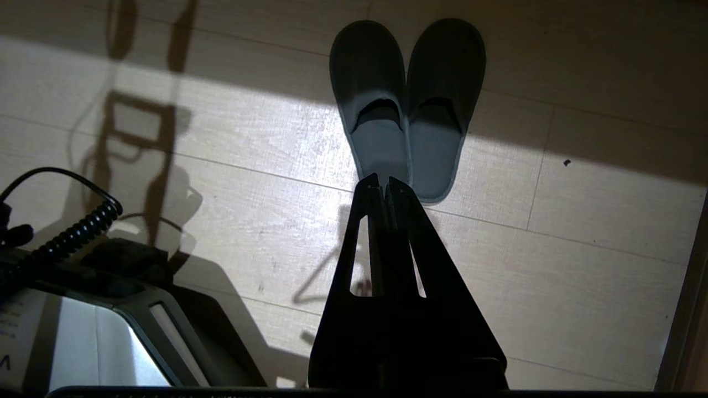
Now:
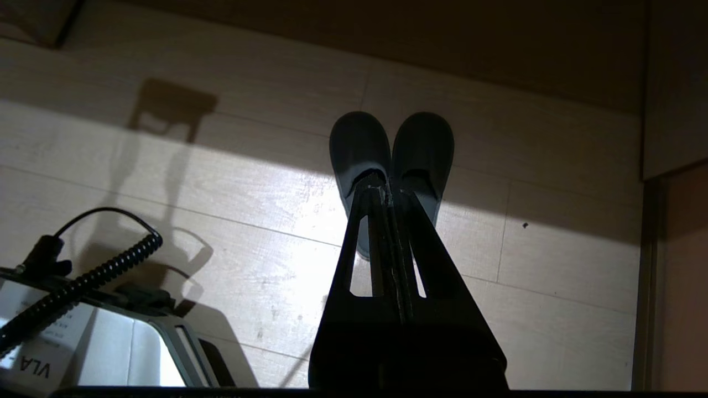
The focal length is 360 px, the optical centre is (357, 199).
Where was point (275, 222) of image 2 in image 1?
[269, 164]
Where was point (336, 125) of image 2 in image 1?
[337, 40]
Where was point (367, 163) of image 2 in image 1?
[375, 92]
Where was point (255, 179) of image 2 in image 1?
[243, 113]
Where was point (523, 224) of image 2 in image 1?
[564, 161]
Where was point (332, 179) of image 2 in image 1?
[334, 110]
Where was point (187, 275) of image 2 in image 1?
[177, 226]
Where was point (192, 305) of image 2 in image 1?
[186, 257]
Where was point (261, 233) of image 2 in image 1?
[254, 177]
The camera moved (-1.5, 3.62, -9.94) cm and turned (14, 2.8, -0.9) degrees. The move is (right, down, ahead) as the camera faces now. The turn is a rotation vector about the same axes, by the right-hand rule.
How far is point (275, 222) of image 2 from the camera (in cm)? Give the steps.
Same point in image 1: (269, 164)
Lens distortion: small
Corrected for the turn = (269, 164) rotated by (-14, -2.8, 0.9) degrees = (249, 251)
Disparity in y = 251 - 222 = 29 px
Pixels from centre = 251 - 199 = 52 px
Depth = (focal length × move down - pixels from centre × move ahead) / disparity = (360 × 3.62 - 52 × (-9.94)) / 29 = (1303.2 - (-516.88)) / 29 = 1820.08 / 29 = 62.8 cm
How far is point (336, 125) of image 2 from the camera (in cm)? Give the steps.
Same point in image 1: (337, 40)
Lens distortion: small
Corrected for the turn = (337, 40) rotated by (-14, -2.8, 0.9) degrees = (323, 136)
Disparity in x = 323 - 336 = -13 px
Pixels from centre = 323 - 357 = -34 px
Depth = (focal length × move right - pixels from centre × move ahead) / disparity = (360 × (-1.5) - (-34) × (-9.94)) / (-13) = (-540 - 337.96) / (-13) = -877.96 / (-13) = 67.5 cm
